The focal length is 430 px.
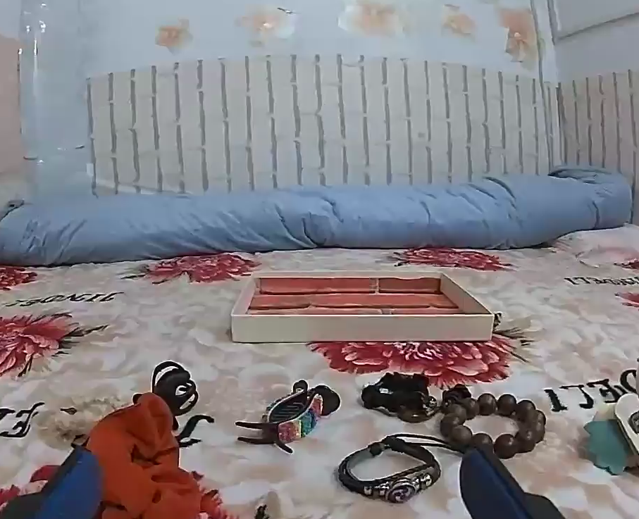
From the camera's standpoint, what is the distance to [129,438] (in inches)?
8.96

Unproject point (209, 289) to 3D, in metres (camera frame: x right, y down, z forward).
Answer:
(-0.193, 0.050, 0.751)

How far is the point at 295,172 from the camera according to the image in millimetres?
1515

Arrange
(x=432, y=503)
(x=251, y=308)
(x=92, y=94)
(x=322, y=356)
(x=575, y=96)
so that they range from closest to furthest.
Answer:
(x=432, y=503)
(x=322, y=356)
(x=251, y=308)
(x=92, y=94)
(x=575, y=96)

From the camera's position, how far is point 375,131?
4.995ft

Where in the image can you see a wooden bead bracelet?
(494, 423)

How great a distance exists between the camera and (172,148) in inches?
56.55

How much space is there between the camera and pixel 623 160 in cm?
125.0

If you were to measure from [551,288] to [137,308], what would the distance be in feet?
2.484

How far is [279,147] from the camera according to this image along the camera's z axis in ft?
4.889

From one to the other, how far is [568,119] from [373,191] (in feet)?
3.360

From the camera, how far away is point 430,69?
1.501 m

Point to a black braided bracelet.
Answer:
[389, 477]

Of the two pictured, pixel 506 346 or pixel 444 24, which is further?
pixel 444 24

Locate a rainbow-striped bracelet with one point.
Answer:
[297, 420]

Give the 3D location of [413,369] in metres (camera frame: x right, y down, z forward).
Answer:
(0.103, 0.116, 0.454)

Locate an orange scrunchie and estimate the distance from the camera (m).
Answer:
(142, 486), 0.197 m

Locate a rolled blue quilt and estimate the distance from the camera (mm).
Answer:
[315,219], 1110 mm

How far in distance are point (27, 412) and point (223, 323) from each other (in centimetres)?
29.1

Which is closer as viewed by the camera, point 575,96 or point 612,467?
point 612,467

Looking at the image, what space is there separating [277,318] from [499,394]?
0.266 m

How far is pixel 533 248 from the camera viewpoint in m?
1.209

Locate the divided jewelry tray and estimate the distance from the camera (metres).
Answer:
(361,326), 0.514 metres
